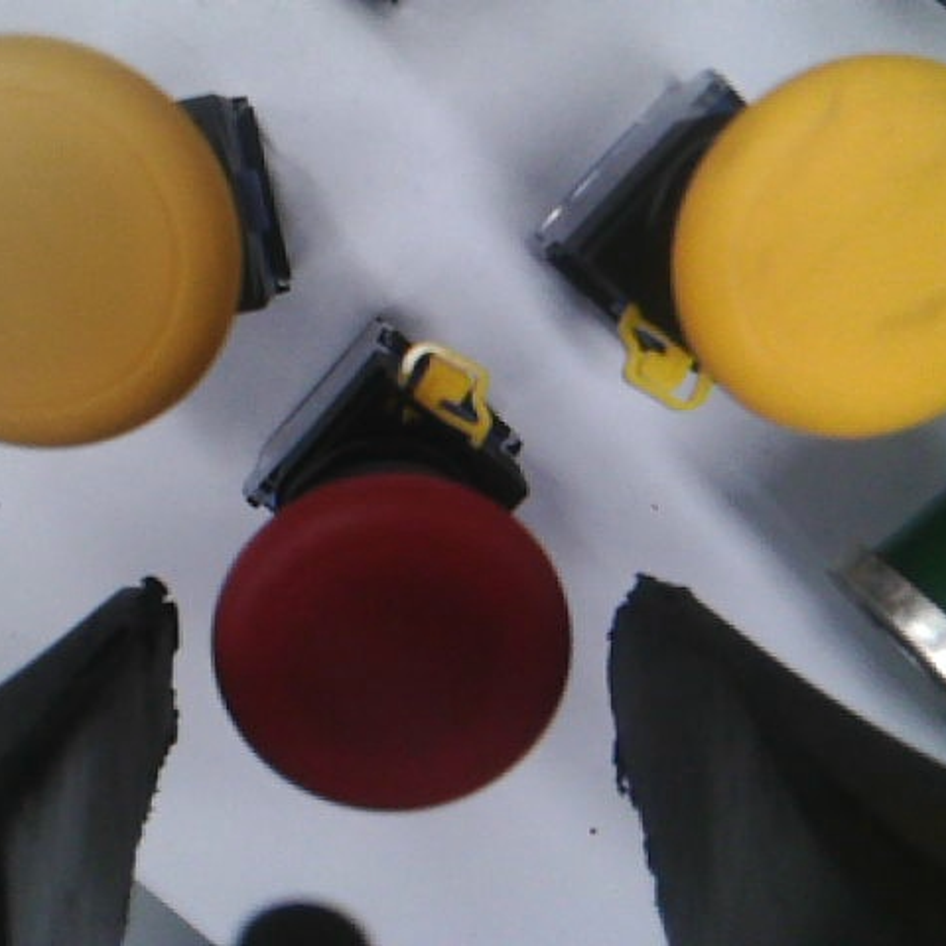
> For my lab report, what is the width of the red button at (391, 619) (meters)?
Roughly 0.037 m.
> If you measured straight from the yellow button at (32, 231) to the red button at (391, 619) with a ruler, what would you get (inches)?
Roughly 2.0 in.
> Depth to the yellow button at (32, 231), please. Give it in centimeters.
Roughly 8.8 cm.
